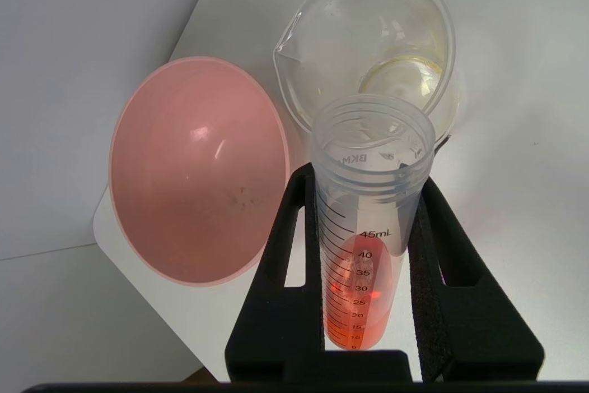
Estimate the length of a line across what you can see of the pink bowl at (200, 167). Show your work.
Actual span ≈ 14.9 cm
Opposite edges: (160, 273), (232, 64)
Span in the image = √((232 - 160)² + (273 - 64)²) = 221 px
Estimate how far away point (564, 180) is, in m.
0.23
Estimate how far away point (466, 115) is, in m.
0.24
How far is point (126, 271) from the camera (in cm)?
36.5
